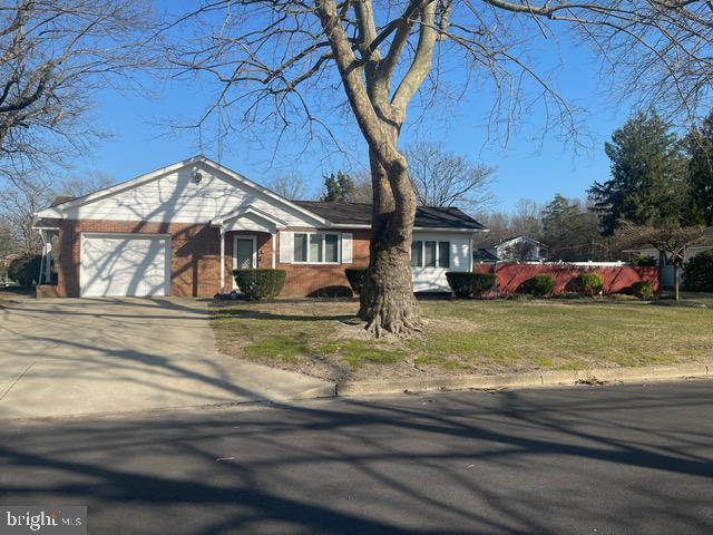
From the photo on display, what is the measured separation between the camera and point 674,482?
463cm

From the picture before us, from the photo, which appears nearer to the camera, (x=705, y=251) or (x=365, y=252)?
(x=365, y=252)

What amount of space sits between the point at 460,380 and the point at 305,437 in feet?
11.5

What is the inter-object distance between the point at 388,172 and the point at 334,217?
12441 mm

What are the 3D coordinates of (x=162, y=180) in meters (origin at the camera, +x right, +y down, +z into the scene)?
(-7.02, -3.16, 20.75)

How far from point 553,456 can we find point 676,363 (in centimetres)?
615

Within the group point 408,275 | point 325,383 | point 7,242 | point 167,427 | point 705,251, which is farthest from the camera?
point 7,242

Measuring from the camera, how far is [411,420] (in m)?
6.62

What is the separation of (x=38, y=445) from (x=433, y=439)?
3.91m

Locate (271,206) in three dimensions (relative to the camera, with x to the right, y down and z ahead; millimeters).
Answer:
(-3270, -2330, 22062)

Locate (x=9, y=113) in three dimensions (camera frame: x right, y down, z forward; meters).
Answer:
(-10.40, -4.62, 17.23)

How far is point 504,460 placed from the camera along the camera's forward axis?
5176 mm

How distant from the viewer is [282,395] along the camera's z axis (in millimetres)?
7895

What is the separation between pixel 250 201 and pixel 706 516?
1943 centimetres

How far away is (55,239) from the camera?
3775 centimetres

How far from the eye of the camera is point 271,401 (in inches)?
303

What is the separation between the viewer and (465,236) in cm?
2455

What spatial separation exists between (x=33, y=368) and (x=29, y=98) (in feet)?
34.4

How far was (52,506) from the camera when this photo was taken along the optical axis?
4.09m

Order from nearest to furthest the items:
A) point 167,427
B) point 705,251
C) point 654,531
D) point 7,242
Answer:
point 654,531
point 167,427
point 705,251
point 7,242

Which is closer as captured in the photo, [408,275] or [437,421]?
[437,421]

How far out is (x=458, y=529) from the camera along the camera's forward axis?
3795 mm

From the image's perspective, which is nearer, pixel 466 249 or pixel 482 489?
pixel 482 489
